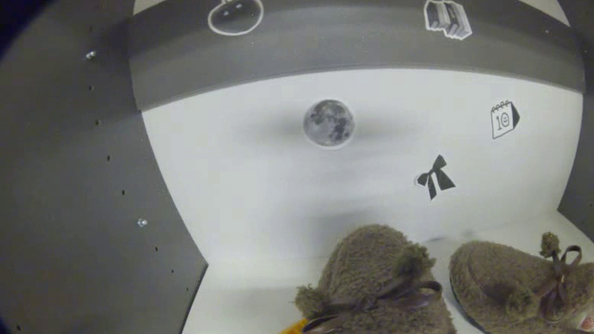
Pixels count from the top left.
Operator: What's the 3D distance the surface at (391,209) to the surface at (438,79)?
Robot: 13.5 cm
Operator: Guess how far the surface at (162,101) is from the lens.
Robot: 16.7 cm
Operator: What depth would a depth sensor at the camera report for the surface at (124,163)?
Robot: 15.1 cm
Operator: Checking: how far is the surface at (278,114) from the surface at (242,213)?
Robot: 10.3 cm
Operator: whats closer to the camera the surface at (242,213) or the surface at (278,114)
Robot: the surface at (278,114)
